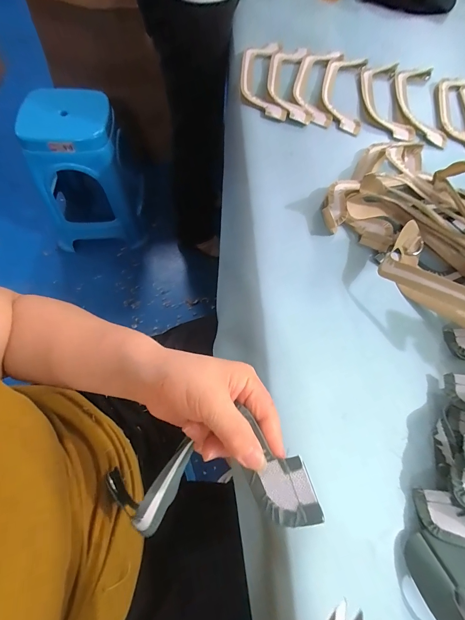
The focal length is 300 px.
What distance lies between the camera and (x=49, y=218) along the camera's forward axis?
1.145 metres

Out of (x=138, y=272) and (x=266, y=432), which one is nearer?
(x=266, y=432)

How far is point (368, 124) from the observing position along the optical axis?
1.818 feet

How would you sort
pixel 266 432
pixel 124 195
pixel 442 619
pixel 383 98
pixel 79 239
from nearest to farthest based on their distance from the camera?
pixel 266 432 → pixel 442 619 → pixel 383 98 → pixel 79 239 → pixel 124 195

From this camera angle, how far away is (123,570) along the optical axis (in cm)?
31.4

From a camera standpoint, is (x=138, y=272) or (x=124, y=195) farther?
(x=124, y=195)

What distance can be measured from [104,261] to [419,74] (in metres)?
1.139

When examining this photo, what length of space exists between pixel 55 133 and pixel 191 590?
42.81 inches

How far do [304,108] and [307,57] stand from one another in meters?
0.193

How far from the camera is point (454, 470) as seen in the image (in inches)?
10.90

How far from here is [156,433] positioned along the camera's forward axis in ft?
1.374

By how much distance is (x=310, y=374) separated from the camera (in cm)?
33.4

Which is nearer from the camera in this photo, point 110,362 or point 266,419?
point 266,419

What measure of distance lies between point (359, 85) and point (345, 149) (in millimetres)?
231

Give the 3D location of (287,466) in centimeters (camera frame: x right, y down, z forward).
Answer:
(3.5, 10.1, 19.4)

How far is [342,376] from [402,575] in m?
0.175

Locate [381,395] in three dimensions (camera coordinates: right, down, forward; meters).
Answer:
(0.163, 0.094, 0.330)

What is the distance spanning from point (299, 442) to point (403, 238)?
29.2 centimetres

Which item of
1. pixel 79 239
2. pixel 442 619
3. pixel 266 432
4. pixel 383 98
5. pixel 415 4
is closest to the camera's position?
pixel 266 432

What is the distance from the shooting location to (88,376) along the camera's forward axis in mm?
262

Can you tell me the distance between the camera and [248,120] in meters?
0.539

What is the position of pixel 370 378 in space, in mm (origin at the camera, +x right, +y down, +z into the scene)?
(155, 77, 338)

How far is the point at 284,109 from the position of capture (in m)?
0.544
